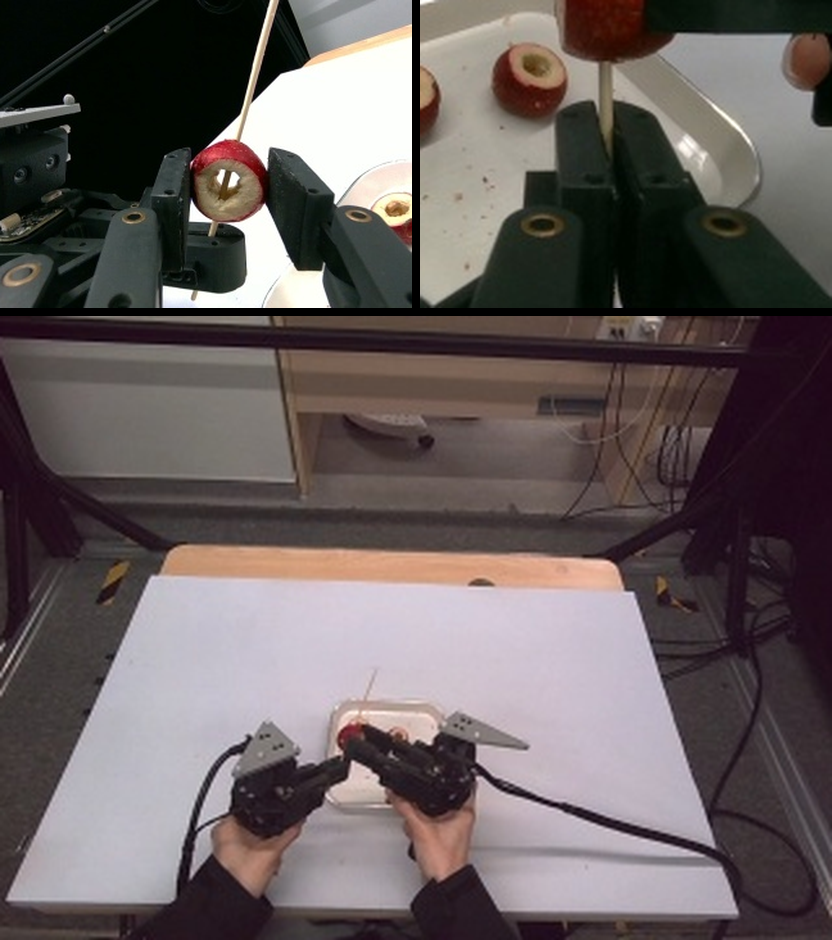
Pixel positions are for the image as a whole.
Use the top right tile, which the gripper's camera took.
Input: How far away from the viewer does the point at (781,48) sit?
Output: about 31.6 cm
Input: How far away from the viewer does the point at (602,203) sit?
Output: about 7.8 cm
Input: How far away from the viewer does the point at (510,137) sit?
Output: about 20.1 cm
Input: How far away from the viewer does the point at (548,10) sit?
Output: about 25.7 cm
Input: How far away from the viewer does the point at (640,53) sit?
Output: about 7.8 cm
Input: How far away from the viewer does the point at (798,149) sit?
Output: about 26.1 cm
